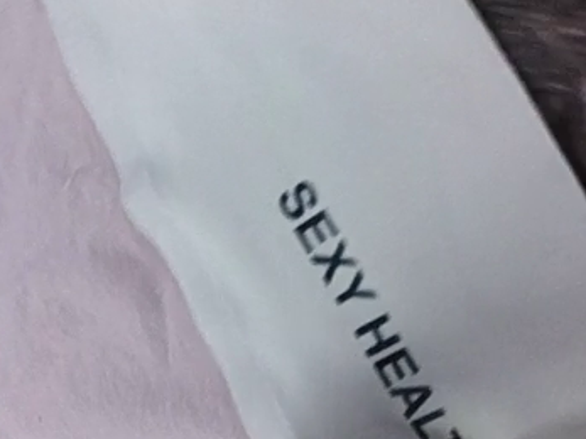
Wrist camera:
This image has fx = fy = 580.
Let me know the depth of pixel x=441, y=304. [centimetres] 9.1 centimetres
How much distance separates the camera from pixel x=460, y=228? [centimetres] 8.8 centimetres
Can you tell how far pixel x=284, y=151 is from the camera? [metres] 0.100 metres
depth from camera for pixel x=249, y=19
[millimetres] 100 millimetres
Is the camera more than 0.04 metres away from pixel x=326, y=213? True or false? true
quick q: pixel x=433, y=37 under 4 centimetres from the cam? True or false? false
